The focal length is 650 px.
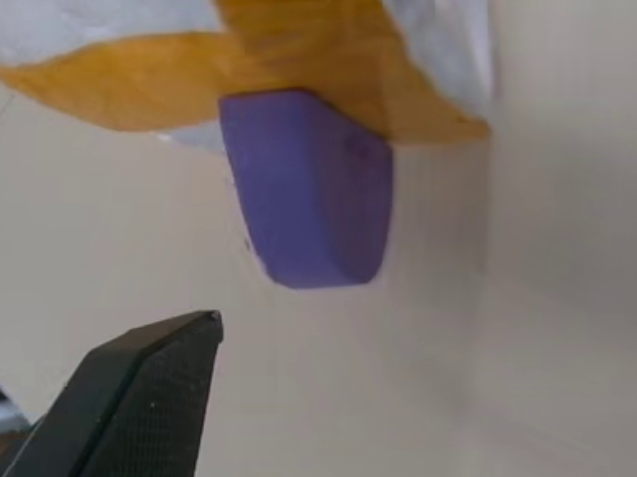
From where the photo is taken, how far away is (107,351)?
3.15 inches

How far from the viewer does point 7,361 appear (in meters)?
0.352

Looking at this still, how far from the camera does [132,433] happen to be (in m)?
0.071

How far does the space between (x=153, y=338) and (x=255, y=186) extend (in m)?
0.066

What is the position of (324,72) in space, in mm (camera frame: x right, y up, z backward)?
(1, 33, -134)

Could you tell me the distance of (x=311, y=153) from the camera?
0.463ft

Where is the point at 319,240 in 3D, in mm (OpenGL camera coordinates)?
(0, 0, -149)

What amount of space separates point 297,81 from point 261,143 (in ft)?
0.050

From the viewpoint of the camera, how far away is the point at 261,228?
15.0 cm

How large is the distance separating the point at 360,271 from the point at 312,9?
75mm

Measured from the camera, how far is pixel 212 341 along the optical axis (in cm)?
9.8

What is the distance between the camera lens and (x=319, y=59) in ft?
0.417

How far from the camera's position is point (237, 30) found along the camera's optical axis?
0.114m

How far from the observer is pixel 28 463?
64 mm

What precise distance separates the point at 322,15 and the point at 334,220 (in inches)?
2.09

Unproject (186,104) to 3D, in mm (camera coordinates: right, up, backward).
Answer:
(-28, 28, -143)
